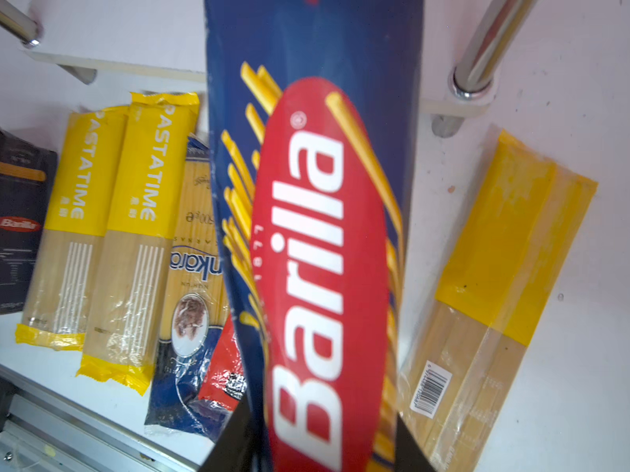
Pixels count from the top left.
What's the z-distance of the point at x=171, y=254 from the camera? Close to 278 mm.
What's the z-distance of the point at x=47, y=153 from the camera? Close to 336 mm.
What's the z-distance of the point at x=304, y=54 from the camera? Close to 52 mm.
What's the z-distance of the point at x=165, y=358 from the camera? Close to 263 mm.
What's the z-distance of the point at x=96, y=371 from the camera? Close to 282 mm.
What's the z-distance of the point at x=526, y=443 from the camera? Close to 231 mm.
